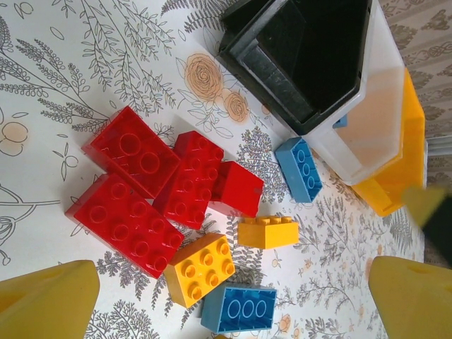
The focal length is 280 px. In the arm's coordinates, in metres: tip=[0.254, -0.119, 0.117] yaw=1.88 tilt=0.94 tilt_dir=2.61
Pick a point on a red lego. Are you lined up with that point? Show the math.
Red lego: at (110, 208)
Going straight down, the gripper lands at: (125, 245)
Gap right in the picture ≈ -0.009 m
Gap up in the picture ≈ 0.020 m
Picture right, in the arm's axes = (cos(yaw), sin(yaw)) = (cos(1.88), sin(1.88)) = (-0.304, 0.953)
Picture up, in the arm's axes = (-sin(yaw), cos(yaw)) = (-0.953, -0.304)
Move = gap right × picture right + gap up × picture up = -0.009 × (-0.304, 0.953) + 0.020 × (-0.953, -0.304) = (-0.016, -0.015) m
Target = tip + move = (0.254, -0.119) + (-0.016, -0.015) = (0.238, -0.134) m
Length of the move = √((-0.016)² + (-0.015)²) = 0.022 m
Lined up (within 0.02 m)? 0.022 ≥ 0.02, so no
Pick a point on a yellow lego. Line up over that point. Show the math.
Yellow lego: at (201, 265)
Going straight down, the gripper lands at: (125, 245)
Gap right in the picture ≈ 0.055 m
Gap up in the picture ≈ -0.021 m
Picture right, in the arm's axes = (cos(yaw), sin(yaw)) = (cos(1.88), sin(1.88)) = (-0.304, 0.953)
Picture up, in the arm's axes = (-sin(yaw), cos(yaw)) = (-0.953, -0.304)
Move = gap right × picture right + gap up × picture up = 0.055 × (-0.304, 0.953) + (-0.021) × (-0.953, -0.304) = (0.003, 0.059) m
Target = tip + move = (0.254, -0.119) + (0.003, 0.059) = (0.257, -0.060) m
Length of the move = √(0.003² + 0.059²) = 0.059 m
Lined up before moving (within 0.02 m)? 0.059 ≥ 0.02, so no
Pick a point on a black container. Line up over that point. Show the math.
Black container: at (294, 52)
Going straight down, the gripper lands at: (125, 245)
Gap right in the picture ≈ 0.201 m
Gap up in the picture ≈ 0.196 m
Picture right, in the arm's axes = (cos(yaw), sin(yaw)) = (cos(1.88), sin(1.88)) = (-0.304, 0.953)
Picture up, in the arm's axes = (-sin(yaw), cos(yaw)) = (-0.953, -0.304)
Move = gap right × picture right + gap up × picture up = 0.201 × (-0.304, 0.953) + 0.196 × (-0.953, -0.304) = (-0.248, 0.132) m
Target = tip + move = (0.254, -0.119) + (-0.248, 0.132) = (0.006, 0.013) m
Length of the move = √((-0.248)² + 0.132²) = 0.281 m
Lined up before moving (within 0.02 m)? 0.281 ≥ 0.02, so no
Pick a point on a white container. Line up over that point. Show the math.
White container: at (380, 116)
Going straight down, the gripper lands at: (125, 245)
Gap right in the picture ≈ 0.316 m
Gap up in the picture ≈ 0.131 m
Picture right, in the arm's axes = (cos(yaw), sin(yaw)) = (cos(1.88), sin(1.88)) = (-0.304, 0.953)
Picture up, in the arm's axes = (-sin(yaw), cos(yaw)) = (-0.953, -0.304)
Move = gap right × picture right + gap up × picture up = 0.316 × (-0.304, 0.953) + 0.131 × (-0.953, -0.304) = (-0.221, 0.261) m
Target = tip + move = (0.254, -0.119) + (-0.221, 0.261) = (0.033, 0.142) m
Length of the move = √((-0.221)² + 0.261²) = 0.342 m
Lined up before moving (within 0.02 m)? 0.342 ≥ 0.02, so no
